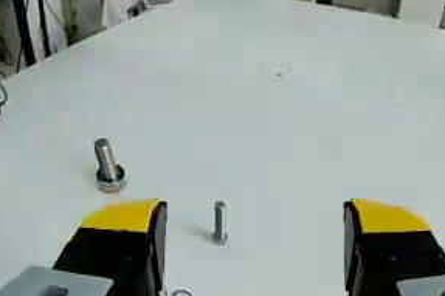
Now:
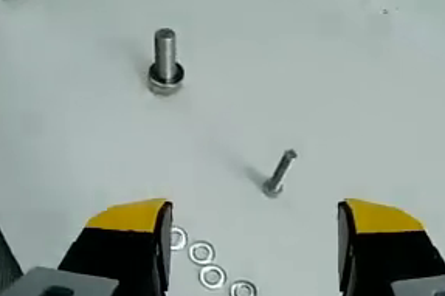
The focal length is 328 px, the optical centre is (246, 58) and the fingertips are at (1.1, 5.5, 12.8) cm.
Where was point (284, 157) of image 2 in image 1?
[216, 208]
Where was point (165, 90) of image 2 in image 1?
[113, 188]
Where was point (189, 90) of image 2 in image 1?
[131, 183]
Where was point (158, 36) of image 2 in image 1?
[97, 146]
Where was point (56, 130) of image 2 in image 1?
[36, 238]
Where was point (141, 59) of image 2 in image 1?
[87, 168]
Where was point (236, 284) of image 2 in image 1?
out of view
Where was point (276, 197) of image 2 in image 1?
[225, 244]
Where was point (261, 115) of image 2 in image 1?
[195, 186]
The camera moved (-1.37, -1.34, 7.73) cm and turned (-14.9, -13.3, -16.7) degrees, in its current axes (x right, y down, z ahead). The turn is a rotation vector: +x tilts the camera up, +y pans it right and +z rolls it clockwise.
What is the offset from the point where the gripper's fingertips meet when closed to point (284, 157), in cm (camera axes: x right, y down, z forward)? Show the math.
In image 1: (216, 208)
Lens distortion: too large to triangulate
Depth by eye ≈ 22.6 cm
Right of the camera ≈ 2.7 cm
Down from the camera ≈ 7.1 cm
Offset = (right, down, depth) - fingertips = (2.7, 7.1, 22.6) - (1.1, 5.5, 12.8) = (1.6, 1.6, 9.8) cm
Would closing now pinch that exact spot? no
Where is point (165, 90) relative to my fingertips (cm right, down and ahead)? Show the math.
In image 1: (113, 188)
Lens distortion: too large to triangulate
Depth by eye ≈ 31.6 cm
Right of the camera ≈ -8.0 cm
Down from the camera ≈ 3.2 cm
Offset = (right, down, depth) - fingertips = (-8.0, 3.2, 31.6) - (1.1, 5.5, 12.8) = (-9.1, -2.3, 18.8) cm
Would closing now pinch that exact spot? no
